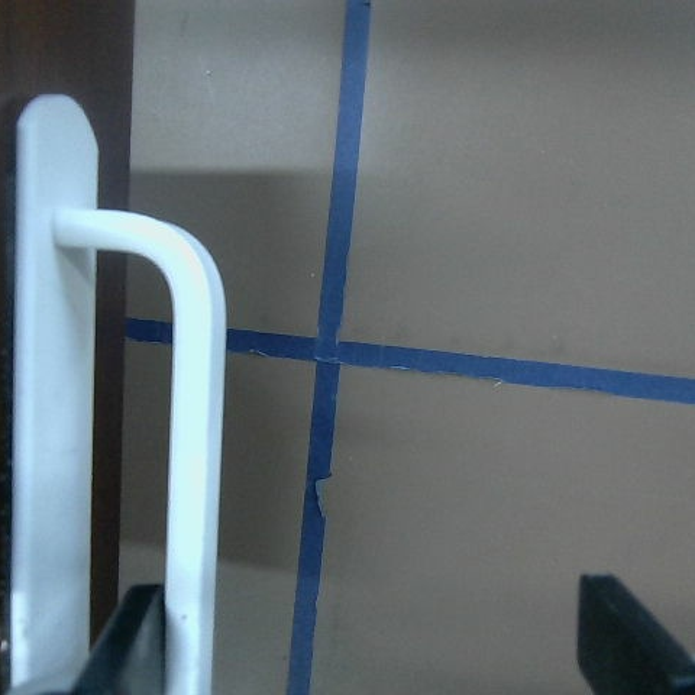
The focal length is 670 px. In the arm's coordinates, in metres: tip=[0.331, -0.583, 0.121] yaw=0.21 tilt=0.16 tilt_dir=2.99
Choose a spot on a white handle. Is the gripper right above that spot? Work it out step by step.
White handle: pixel (61, 225)
Going straight down, the gripper lands at: (393, 476)
Offset right in the picture ≈ -0.057 m
Offset up in the picture ≈ 0.086 m
Picture right, in the arm's axes = (cos(yaw), sin(yaw)) = (cos(0.21), sin(0.21)) = (0.978, 0.208)
Picture up, in the arm's axes = (-sin(yaw), cos(yaw)) = (-0.208, 0.978)
Move = offset right × picture right + offset up × picture up = -0.057 × (0.978, 0.208) + 0.086 × (-0.208, 0.978) = (-0.074, 0.072) m
New position = tip + move = (0.331, -0.583) + (-0.074, 0.072) = (0.257, -0.511) m
Length of the move = √((-0.074)² + 0.072²) = 0.103 m
Lined up (within 0.02 m)? 0.103 ≥ 0.02, so no
